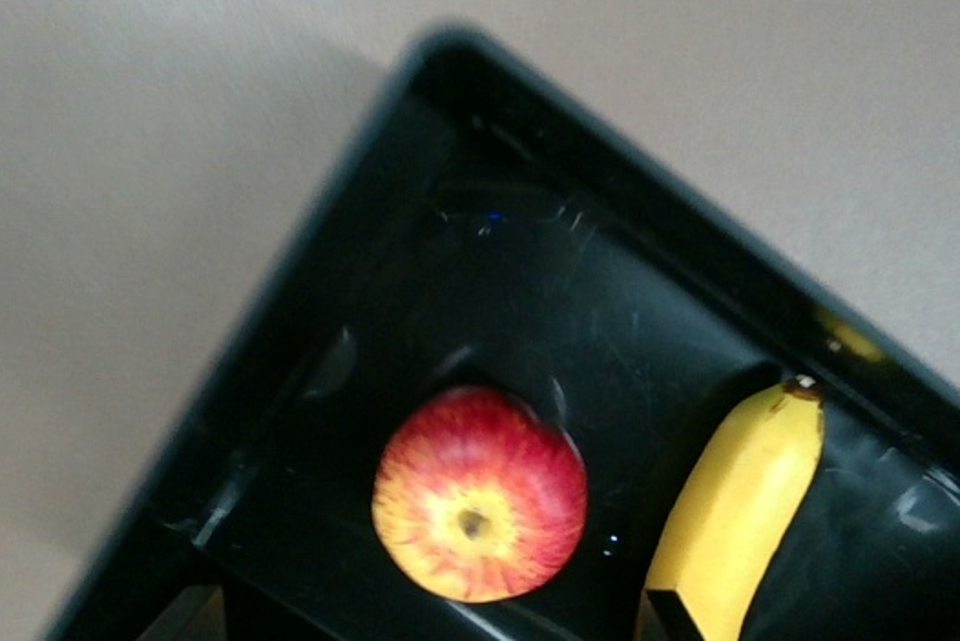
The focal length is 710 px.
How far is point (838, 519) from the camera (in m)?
0.295
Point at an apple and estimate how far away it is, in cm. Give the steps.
Location: (480, 490)
Edges: (391, 438), (566, 561)
Apparent size = sqrt((566 - 391)^2 + (561 - 438)^2) = 214 px
Actual size ≈ 7.2 cm
Depth = focal length * actual size / apparent size = 710 * 7.2 / 214 = 23.9 cm
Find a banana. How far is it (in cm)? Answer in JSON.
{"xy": [740, 499], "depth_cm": 25.6}
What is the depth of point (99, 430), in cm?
30.3
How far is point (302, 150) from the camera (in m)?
0.272
